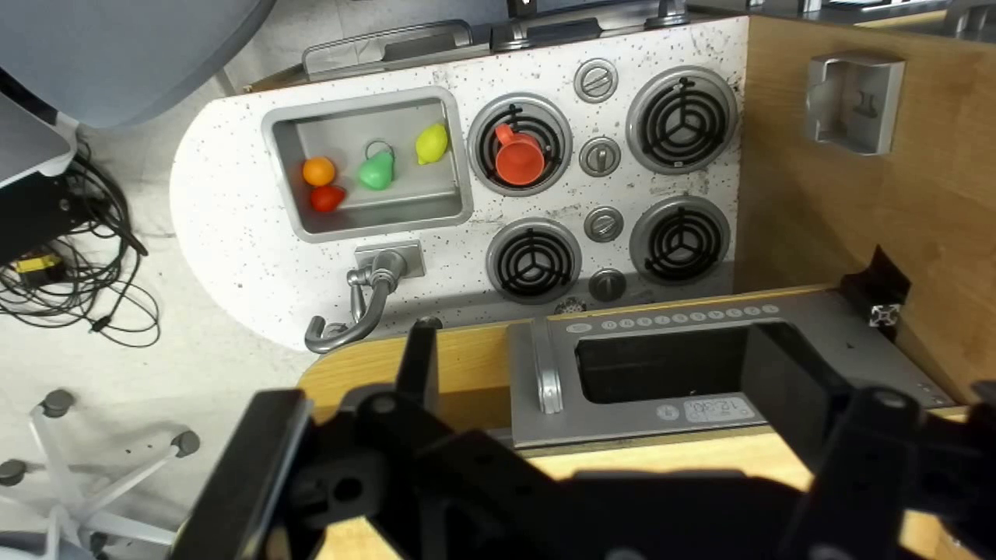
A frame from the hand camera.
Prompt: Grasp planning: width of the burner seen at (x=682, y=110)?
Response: approx. 0.131 m

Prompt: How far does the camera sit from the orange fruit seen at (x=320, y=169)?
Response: approx. 0.763 m

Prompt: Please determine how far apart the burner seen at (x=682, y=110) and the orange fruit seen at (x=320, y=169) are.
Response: approx. 0.470 m

